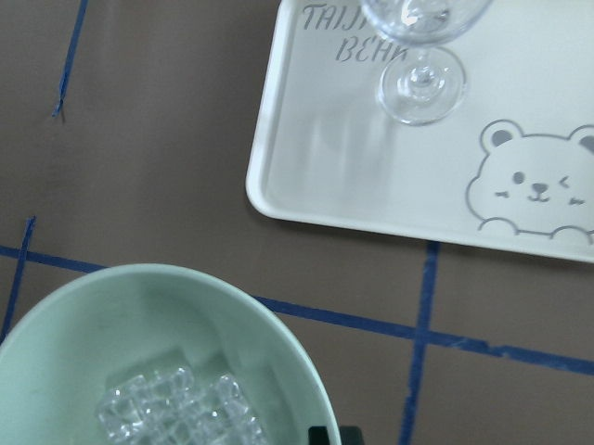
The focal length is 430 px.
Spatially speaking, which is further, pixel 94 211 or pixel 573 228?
pixel 94 211

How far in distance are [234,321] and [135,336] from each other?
4.5cm

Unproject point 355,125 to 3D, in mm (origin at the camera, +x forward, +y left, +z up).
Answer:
(373, -49, 83)

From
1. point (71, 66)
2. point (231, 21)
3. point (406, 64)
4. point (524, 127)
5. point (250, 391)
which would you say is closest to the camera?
point (250, 391)

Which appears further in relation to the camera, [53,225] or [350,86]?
[53,225]

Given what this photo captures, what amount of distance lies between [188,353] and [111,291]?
0.150 ft

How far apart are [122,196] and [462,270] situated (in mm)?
321

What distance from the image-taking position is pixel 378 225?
348 mm

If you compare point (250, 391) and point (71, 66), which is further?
point (71, 66)

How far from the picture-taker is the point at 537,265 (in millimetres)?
322

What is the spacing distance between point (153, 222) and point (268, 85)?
0.168 m

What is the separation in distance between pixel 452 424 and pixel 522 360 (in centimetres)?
7.0

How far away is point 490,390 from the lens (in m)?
0.318

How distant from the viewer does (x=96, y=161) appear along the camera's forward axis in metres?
0.437

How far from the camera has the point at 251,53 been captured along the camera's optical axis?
0.411 meters

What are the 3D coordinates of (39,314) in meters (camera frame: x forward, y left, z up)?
(0.175, 0.106, -0.038)

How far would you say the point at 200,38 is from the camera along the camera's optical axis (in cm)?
42.9

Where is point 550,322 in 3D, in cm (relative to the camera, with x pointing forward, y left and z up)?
(31.4, -18.5, -7.4)

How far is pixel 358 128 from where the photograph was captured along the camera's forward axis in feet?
1.220

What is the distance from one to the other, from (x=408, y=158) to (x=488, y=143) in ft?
0.206

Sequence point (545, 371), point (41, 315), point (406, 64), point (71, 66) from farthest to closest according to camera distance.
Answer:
point (71, 66)
point (406, 64)
point (545, 371)
point (41, 315)

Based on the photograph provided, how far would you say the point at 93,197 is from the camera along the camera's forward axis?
1.418 ft

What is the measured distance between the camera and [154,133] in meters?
0.425
